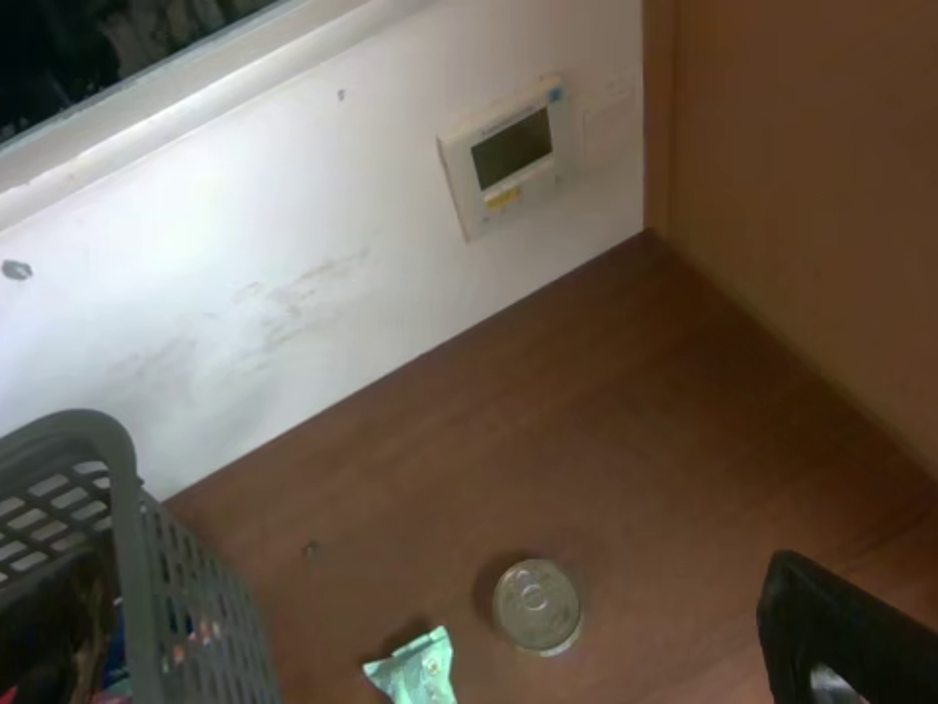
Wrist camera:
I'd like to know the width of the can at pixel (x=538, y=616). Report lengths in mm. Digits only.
77
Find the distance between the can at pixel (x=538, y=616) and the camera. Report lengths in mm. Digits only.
529
